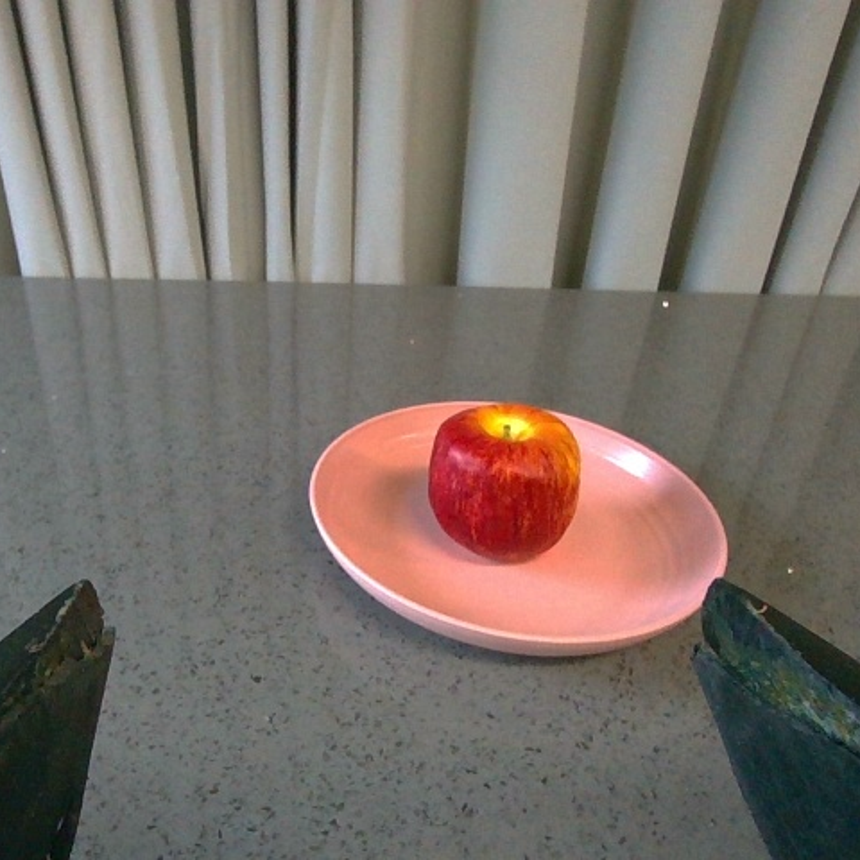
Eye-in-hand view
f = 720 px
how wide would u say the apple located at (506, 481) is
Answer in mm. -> 66 mm
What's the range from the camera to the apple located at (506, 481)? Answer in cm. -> 30.2 cm
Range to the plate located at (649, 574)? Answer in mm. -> 328 mm
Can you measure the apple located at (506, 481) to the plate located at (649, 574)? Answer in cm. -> 8.9 cm
